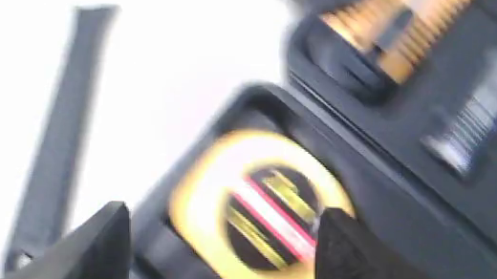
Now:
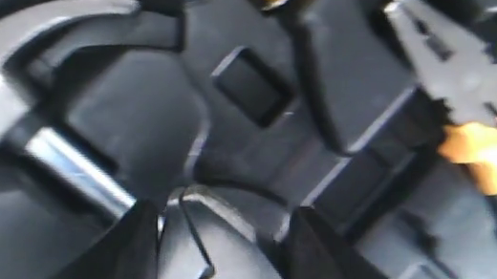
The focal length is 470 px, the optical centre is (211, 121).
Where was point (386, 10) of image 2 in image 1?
out of view
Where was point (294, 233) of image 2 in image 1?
on the gripper
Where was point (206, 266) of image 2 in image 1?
out of view
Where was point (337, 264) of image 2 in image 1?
on the gripper
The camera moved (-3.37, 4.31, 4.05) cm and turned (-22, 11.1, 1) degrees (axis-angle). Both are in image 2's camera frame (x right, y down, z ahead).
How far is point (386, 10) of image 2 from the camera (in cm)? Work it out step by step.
In image 1: out of view, so can't triangulate
Depth by eye ≈ 16.3 cm
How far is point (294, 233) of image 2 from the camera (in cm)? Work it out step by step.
In image 1: it moves with the camera, so can't triangulate
Depth by eye ≈ 10.8 cm
